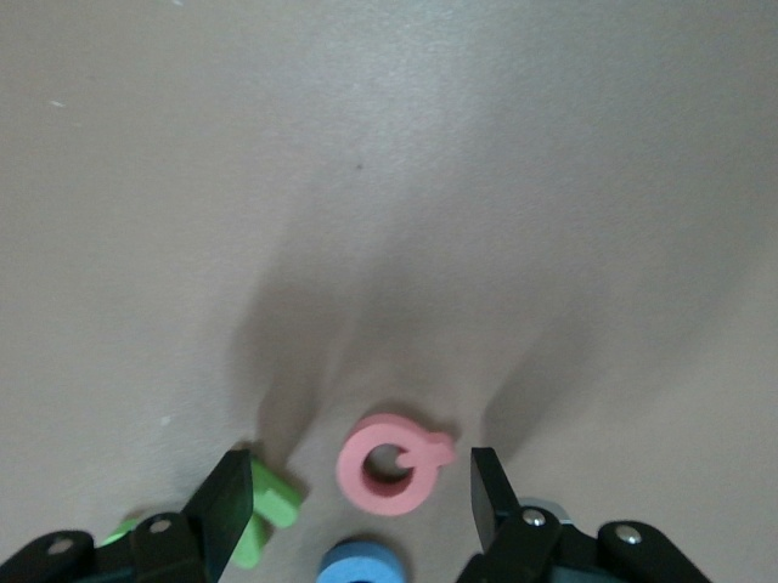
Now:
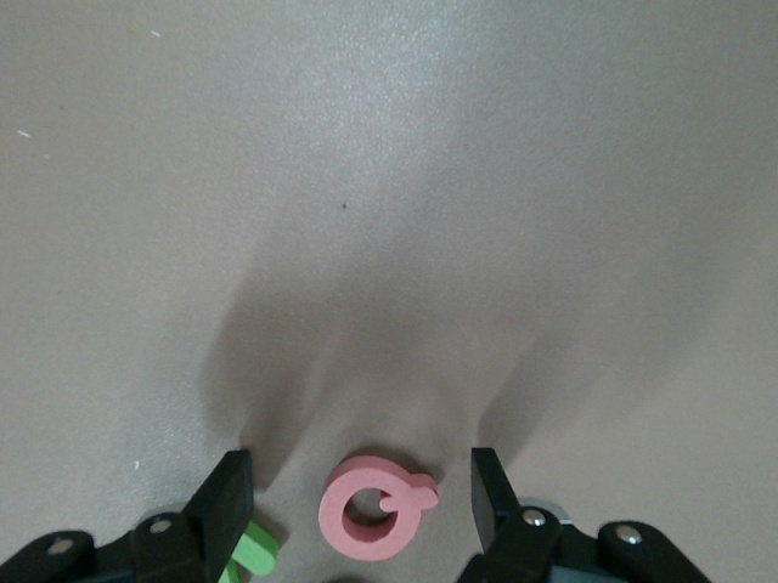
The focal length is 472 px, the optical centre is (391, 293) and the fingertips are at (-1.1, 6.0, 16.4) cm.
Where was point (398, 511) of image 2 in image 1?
[415, 467]
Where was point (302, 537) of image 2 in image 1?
[322, 492]
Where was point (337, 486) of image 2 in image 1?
[356, 442]
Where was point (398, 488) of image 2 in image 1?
[415, 445]
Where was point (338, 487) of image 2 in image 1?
[357, 443]
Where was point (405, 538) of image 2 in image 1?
[422, 494]
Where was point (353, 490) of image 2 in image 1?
[371, 445]
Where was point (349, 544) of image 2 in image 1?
[367, 499]
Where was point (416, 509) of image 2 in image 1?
[433, 465]
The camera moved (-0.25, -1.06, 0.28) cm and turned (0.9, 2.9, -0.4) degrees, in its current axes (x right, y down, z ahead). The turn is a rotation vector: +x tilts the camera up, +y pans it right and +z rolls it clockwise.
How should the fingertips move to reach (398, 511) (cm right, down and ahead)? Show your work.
In image 1: (415, 467)
Lens distortion: small
Without the rotation = (415, 467) rotated by (-0.9, -2.9, 0.4) degrees = (390, 475)
Parallax in y = 475 - 511 = -36 px
Pixels from centre = 475 - 293 = 182 px
Depth = (focal length * move down - pixels from centre * move ahead) / parallax = (472 * (-1.06) - 182 * 0.28) / (-36) = (-500.32 - 50.96) / (-36) = -551.28 / (-36) = 15.3 cm
Right of the camera = (x - centre x) * depth / focal length = (398 - 391) * 15.3 / 472 = 0.2 cm
Down from the camera = (y - centre y) * depth / focal length = (511 - 293) * 15.3 / 472 = 7.1 cm
Offset = (right, down, depth) - fingertips = (0.2, 7.1, 15.3) - (-1.1, 6.0, 16.4) = (1.3, 1.1, -1.1) cm
If I closed now, would that point be between the fingertips? maybe
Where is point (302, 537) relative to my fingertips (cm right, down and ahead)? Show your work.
In image 1: (322, 492)
Lens distortion: small
Without the rotation = (322, 492) rotated by (-0.9, -2.9, 0.4) degrees = (295, 502)
Parallax in y = 502 - 537 = -35 px
Pixels from centre = 502 - 293 = 209 px
Depth = (focal length * move down - pixels from centre * move ahead) / parallax = (472 * (-1.06) - 209 * 0.28) / (-35) = (-500.32 - 58.52) / (-35) = -558.84 / (-35) = 16.0 cm
Right of the camera = (x - centre x) * depth / focal length = (302 - 391) * 16.0 / 472 = -3.0 cm
Down from the camera = (y - centre y) * depth / focal length = (537 - 293) * 16.0 / 472 = 8.3 cm
Offset = (right, down, depth) - fingertips = (-3.0, 8.3, 16.0) - (-1.1, 6.0, 16.4) = (-1.9, 2.3, -0.4) cm
If I closed now, would that point be between the fingertips? no
